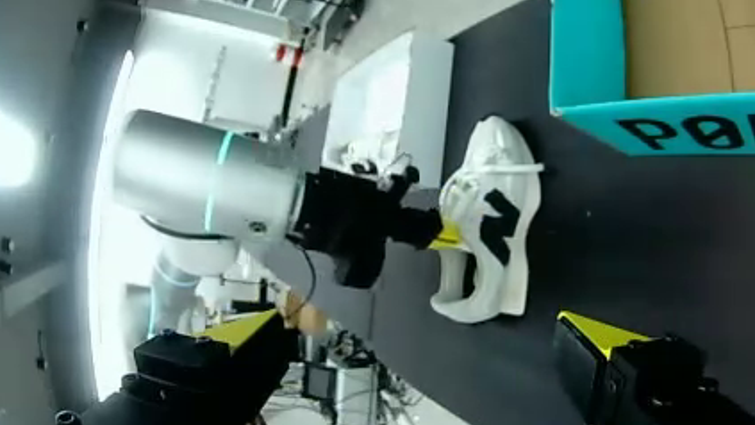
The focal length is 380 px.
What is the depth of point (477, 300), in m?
0.459
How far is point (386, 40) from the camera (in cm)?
288.0
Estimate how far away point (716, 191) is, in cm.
30.0
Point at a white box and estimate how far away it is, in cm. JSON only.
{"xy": [389, 102], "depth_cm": 89.2}
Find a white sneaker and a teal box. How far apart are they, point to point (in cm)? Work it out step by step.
White sneaker: at (493, 197), depth ≈ 48.2 cm
Teal box: at (639, 129), depth ≈ 29.4 cm
Gap in the image plane ≈ 12.1 cm
Depth gap = 48.2 − 29.4 = 18.8 cm
Distance = √(gap in the image plane² + depth gap²) = √(12.1² + 18.8²) = 22.4 cm
